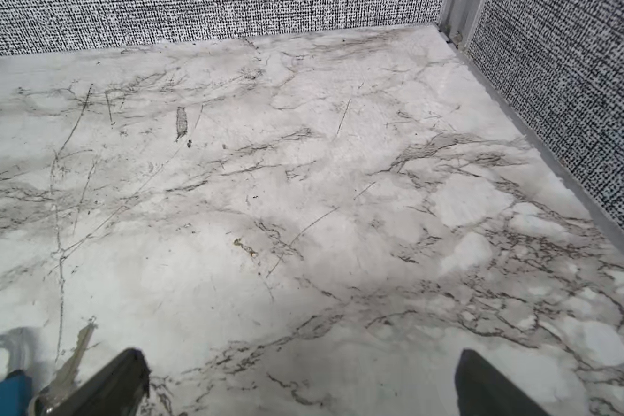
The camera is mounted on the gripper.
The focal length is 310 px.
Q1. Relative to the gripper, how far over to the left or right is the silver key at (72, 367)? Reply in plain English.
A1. About 11.5 cm left.

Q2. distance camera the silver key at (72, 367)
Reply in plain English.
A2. About 16.0 cm from the camera.

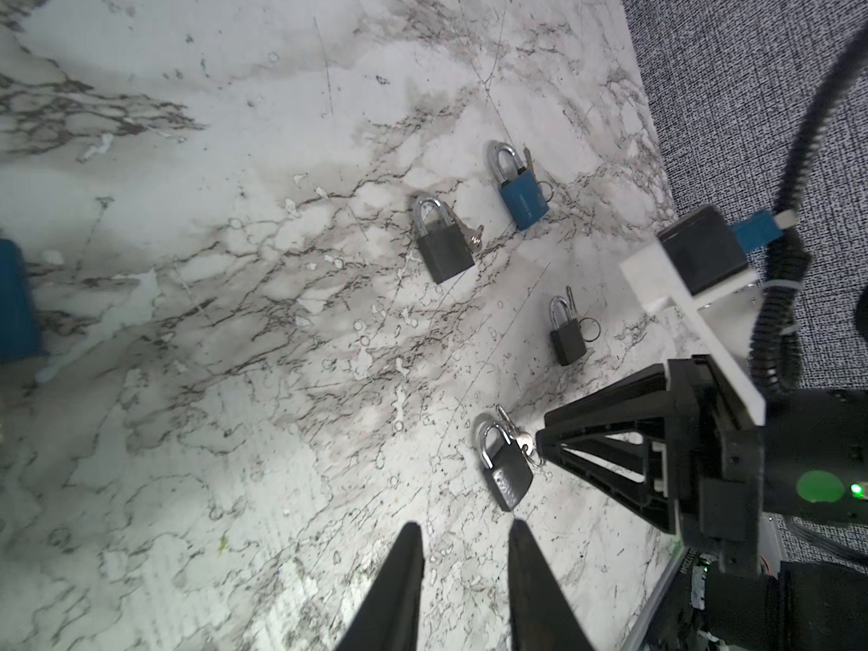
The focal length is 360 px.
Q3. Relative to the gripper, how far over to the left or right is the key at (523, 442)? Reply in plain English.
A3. About 4.5 cm right.

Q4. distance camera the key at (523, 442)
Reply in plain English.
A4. About 25.8 cm from the camera.

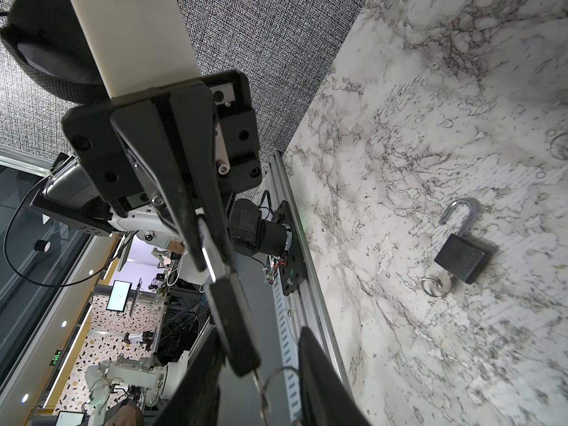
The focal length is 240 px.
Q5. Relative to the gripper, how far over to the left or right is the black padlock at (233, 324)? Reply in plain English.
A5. About 0.9 cm left.

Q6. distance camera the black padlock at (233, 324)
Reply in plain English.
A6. About 7.3 cm from the camera.

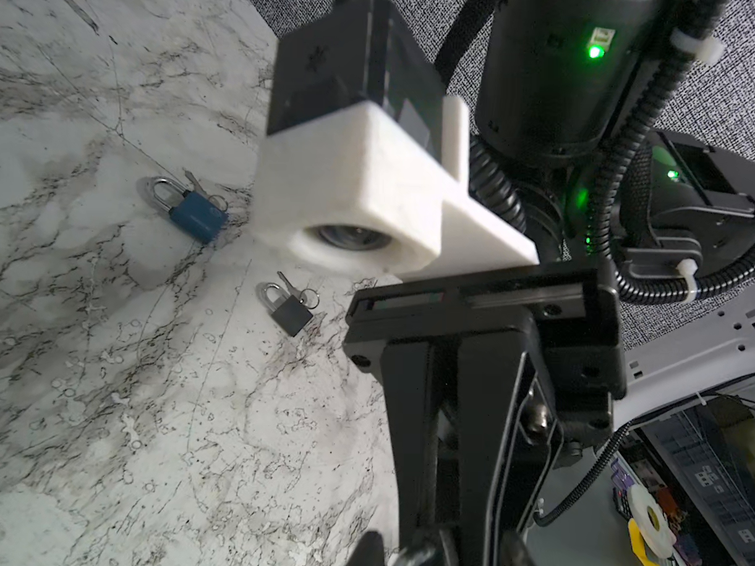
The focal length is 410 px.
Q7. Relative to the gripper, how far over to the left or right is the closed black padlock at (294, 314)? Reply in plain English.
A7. About 13.4 cm left.

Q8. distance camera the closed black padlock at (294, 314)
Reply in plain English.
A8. About 39.5 cm from the camera.

